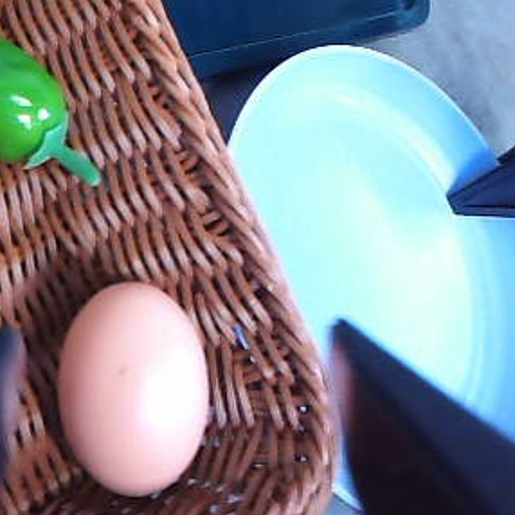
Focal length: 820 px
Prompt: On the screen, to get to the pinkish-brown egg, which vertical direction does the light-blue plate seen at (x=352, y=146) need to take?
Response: down

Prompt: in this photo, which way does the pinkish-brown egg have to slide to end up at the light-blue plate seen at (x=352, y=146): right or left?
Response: right

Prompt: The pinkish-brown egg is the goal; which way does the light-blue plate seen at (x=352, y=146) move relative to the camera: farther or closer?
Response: closer

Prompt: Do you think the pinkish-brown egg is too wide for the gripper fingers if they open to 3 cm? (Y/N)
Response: Y

